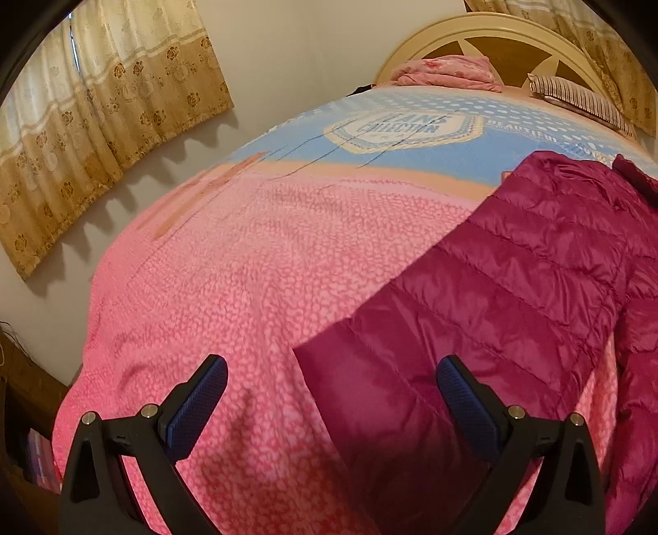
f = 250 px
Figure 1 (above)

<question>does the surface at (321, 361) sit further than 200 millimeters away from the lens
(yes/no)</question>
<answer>No</answer>
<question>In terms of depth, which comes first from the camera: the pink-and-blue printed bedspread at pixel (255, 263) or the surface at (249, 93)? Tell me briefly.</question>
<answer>The pink-and-blue printed bedspread at pixel (255, 263), I think.</answer>
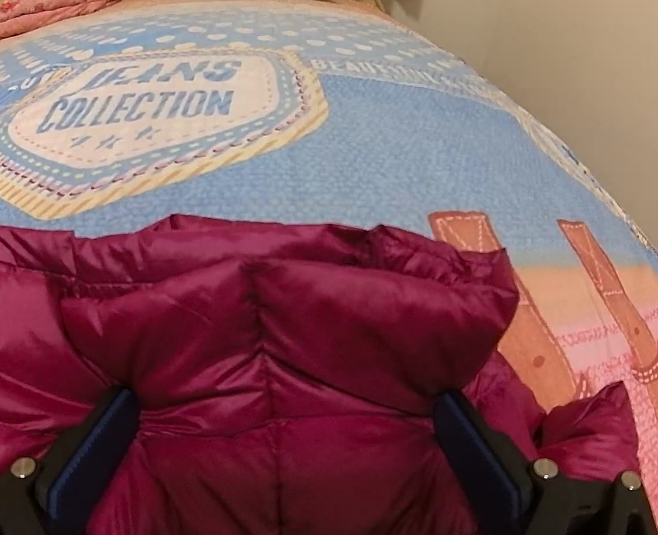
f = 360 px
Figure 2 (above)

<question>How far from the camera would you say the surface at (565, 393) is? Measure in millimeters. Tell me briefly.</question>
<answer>Estimated at 134 millimeters.</answer>
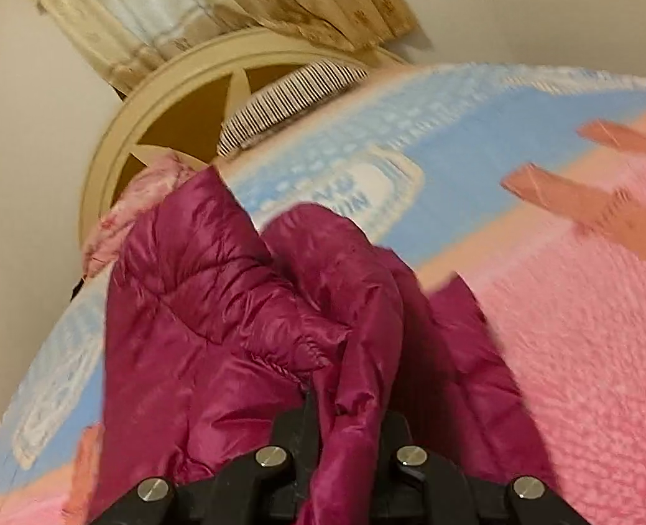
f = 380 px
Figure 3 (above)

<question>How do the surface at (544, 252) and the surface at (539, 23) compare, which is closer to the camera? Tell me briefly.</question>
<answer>Going with the surface at (544, 252).</answer>
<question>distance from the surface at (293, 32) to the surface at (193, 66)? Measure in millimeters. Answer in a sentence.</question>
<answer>My estimate is 485 millimeters.</answer>
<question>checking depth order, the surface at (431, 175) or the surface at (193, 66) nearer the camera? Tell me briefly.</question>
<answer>The surface at (431, 175).</answer>
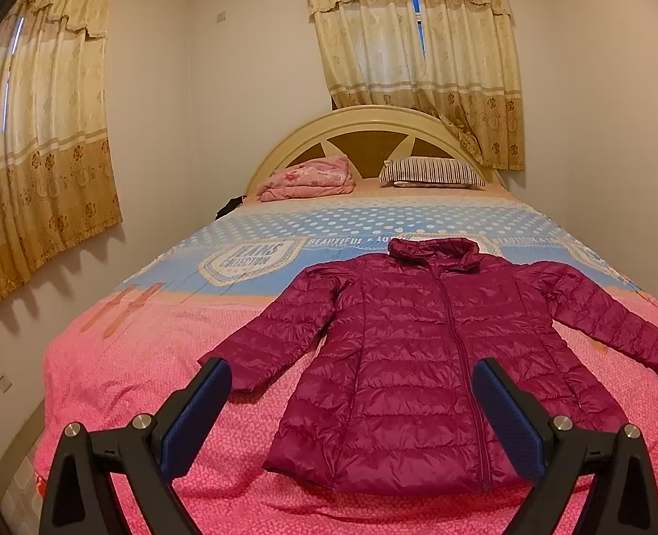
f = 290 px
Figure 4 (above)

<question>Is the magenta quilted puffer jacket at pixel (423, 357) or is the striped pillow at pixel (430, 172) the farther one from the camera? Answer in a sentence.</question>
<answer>The striped pillow is deeper.</answer>
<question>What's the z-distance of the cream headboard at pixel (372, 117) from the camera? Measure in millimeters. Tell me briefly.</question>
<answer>1813 millimeters or so.</answer>
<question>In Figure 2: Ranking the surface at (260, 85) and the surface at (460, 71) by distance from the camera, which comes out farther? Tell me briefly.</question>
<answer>Farther: the surface at (460, 71)</answer>
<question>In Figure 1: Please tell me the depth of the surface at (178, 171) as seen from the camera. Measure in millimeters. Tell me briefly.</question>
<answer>Maybe 1119 millimeters.</answer>
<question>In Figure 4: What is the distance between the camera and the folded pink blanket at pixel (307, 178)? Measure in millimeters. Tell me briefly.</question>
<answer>Close to 1652 millimeters.</answer>
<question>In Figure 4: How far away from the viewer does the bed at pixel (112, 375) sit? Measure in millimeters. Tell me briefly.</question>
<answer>Around 408 millimeters.</answer>
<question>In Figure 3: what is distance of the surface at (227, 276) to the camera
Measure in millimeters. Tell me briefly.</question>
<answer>Around 160 millimeters.</answer>
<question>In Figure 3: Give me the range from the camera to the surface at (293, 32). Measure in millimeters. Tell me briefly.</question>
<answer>1518 millimeters.</answer>
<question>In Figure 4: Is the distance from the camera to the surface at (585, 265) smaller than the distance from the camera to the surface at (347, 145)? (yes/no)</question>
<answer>Yes</answer>
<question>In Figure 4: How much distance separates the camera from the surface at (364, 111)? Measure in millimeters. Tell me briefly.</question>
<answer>Close to 1807 millimeters.</answer>
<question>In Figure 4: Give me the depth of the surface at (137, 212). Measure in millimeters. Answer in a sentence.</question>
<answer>It's 1646 millimeters away.</answer>
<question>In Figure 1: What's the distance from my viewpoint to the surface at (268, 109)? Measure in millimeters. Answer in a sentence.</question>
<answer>The camera is 1378 millimeters from the surface at (268, 109).</answer>
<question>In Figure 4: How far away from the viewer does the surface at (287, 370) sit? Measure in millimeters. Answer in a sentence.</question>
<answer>The surface at (287, 370) sits about 426 millimeters away.</answer>
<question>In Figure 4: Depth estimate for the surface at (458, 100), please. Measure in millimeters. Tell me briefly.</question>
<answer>Approximately 1634 millimeters.</answer>
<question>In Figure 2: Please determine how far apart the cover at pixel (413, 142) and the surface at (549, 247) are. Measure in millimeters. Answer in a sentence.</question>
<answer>My estimate is 129 millimeters.</answer>
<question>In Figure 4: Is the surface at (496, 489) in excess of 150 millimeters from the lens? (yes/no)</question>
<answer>Yes</answer>
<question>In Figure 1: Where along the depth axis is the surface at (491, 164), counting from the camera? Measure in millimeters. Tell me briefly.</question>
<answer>Maybe 253 millimeters.</answer>
